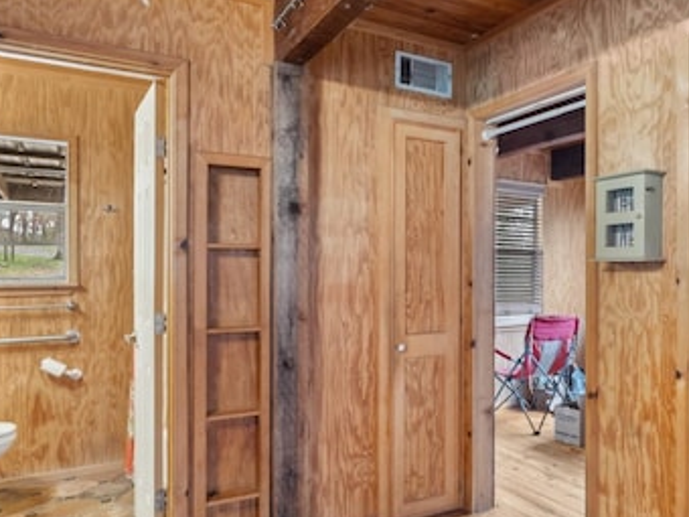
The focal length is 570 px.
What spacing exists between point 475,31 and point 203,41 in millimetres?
1358

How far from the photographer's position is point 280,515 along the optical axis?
102 inches

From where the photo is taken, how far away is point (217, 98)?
2.60 meters

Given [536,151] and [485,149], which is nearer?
[485,149]

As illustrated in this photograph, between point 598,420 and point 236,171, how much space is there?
193 centimetres

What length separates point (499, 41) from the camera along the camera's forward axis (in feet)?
9.59

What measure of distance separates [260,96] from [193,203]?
22.8 inches

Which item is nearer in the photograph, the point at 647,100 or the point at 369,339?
the point at 647,100

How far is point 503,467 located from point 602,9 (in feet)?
9.33

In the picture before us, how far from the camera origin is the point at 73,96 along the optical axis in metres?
3.88

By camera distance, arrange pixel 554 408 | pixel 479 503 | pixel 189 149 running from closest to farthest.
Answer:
pixel 189 149
pixel 479 503
pixel 554 408

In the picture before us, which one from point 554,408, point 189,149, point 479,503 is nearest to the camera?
point 189,149

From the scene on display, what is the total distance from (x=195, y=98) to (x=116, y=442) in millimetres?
2448

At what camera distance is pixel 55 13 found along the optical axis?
2.37 metres

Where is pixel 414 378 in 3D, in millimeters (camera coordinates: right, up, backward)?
(386, -640, -2980)

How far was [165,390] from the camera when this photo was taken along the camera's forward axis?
2569mm

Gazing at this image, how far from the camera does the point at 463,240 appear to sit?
3.09m

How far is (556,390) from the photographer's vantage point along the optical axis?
180 inches

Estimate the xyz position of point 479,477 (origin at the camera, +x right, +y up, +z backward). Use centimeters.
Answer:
(76, -122, -303)

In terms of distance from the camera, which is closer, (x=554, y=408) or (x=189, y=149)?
(x=189, y=149)

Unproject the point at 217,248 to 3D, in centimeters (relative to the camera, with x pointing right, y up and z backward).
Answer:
(-53, 4, -260)

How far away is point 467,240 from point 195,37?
5.34ft

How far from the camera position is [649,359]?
2.03 m
